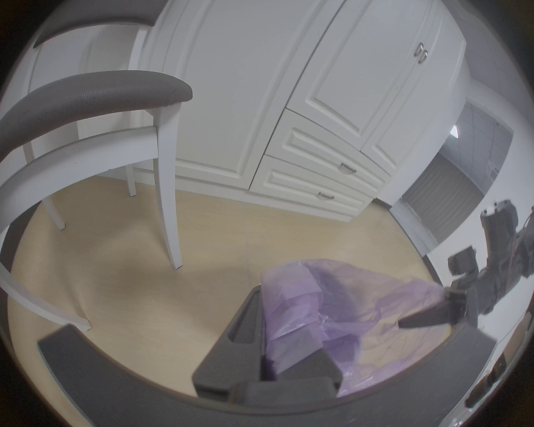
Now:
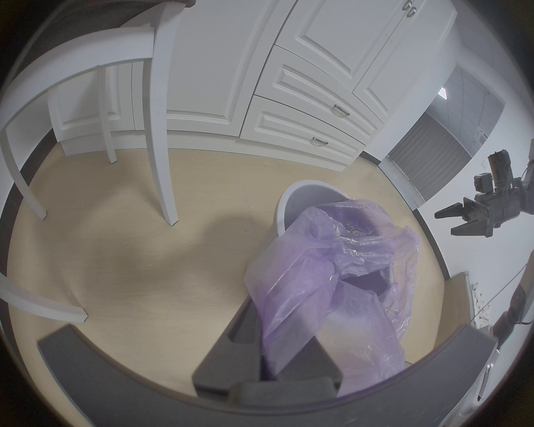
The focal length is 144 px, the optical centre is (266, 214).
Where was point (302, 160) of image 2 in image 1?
[308, 212]
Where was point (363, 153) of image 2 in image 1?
[374, 199]
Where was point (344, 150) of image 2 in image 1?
[351, 203]
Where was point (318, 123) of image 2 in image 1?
[324, 179]
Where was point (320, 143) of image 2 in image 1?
[326, 197]
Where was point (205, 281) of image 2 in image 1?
[198, 323]
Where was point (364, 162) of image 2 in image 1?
[375, 208]
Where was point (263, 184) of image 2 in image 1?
[266, 236]
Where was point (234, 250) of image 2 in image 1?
[227, 300]
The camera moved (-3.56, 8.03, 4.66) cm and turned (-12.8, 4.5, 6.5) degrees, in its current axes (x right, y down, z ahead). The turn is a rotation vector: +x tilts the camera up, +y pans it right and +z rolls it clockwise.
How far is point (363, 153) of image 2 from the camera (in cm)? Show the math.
In image 1: (374, 199)
Lens distortion: too large to triangulate
Estimated depth ≈ 165.3 cm
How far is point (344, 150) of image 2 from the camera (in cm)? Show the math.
In image 1: (351, 203)
Lens distortion: too large to triangulate
Estimated depth ≈ 76.4 cm
